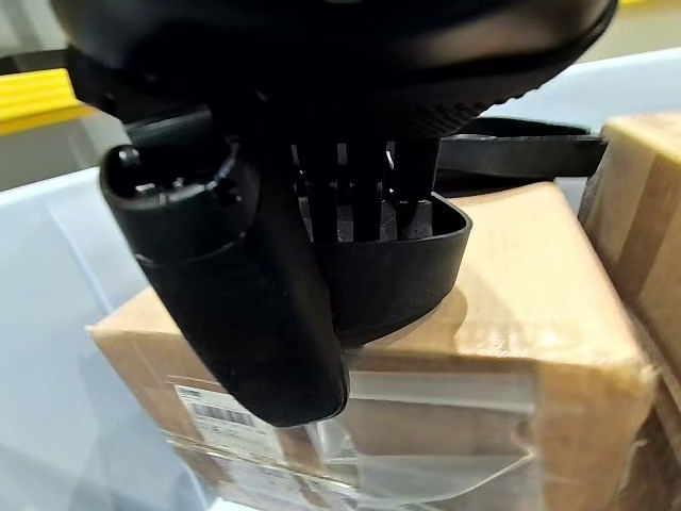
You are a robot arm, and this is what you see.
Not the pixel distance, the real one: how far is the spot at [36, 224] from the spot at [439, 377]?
Roughly 25.8 centimetres in a straight line.
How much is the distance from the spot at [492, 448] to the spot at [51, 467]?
approx 24.1 centimetres
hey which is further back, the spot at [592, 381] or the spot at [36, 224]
It's the spot at [36, 224].
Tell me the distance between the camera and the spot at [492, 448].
11.6 centimetres from the camera.
